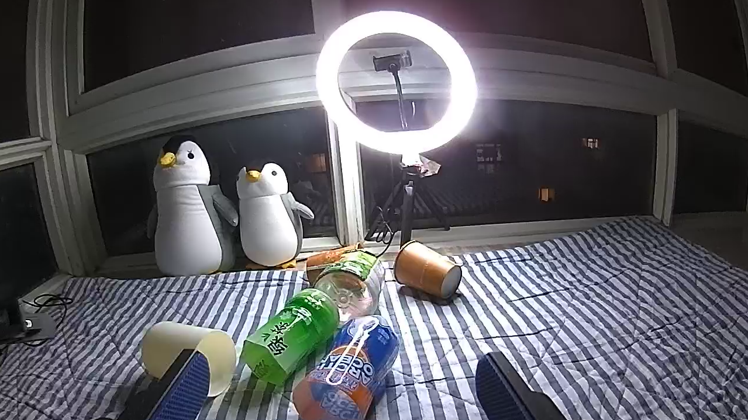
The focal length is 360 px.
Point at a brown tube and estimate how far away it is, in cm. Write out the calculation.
Pixel: (421, 268)
Edges: (396, 257), (458, 284)
Size in the image = √((458 − 396)² + (284 − 257)²) = 68 px
True size ≈ 10.2 cm
Depth = focal length × true size ÷ size in the image = 360 × 10.2 ÷ 68 = 54.0 cm
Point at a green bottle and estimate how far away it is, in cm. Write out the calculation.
Pixel: (279, 345)
Edges: (273, 316), (309, 354)
Size in the image = √((309 − 273)² + (354 − 316)²) = 52 px
True size ≈ 5.8 cm
Depth = focal length × true size ÷ size in the image = 360 × 5.8 ÷ 52 = 40.2 cm
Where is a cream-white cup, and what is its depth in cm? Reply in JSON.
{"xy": [165, 340], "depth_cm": 35.9}
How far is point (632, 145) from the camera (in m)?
0.701
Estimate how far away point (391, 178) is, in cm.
74.3
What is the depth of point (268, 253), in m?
0.710
